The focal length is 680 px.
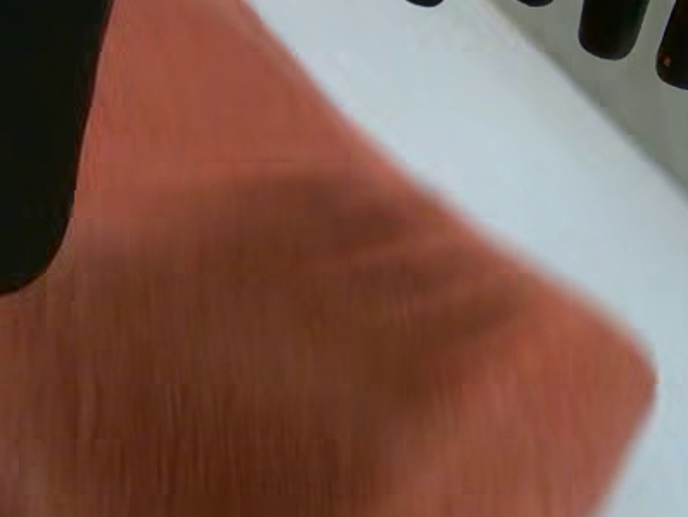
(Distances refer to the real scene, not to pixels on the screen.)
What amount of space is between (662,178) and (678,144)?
49mm

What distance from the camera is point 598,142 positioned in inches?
21.60

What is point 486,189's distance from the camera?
0.37 m

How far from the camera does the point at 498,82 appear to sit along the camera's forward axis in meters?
0.51

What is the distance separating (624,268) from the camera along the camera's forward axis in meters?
0.39

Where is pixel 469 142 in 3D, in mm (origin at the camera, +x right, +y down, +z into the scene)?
(74, -69, 398)

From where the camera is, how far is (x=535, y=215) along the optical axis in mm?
378

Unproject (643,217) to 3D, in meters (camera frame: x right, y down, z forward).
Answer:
(0.220, -0.030, 0.482)

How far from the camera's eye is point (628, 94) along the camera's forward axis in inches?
24.83

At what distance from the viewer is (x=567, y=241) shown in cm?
37.8

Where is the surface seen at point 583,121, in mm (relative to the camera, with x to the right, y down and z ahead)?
(204, -116, 563)

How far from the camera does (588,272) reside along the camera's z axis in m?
0.37

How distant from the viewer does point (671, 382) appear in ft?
1.08
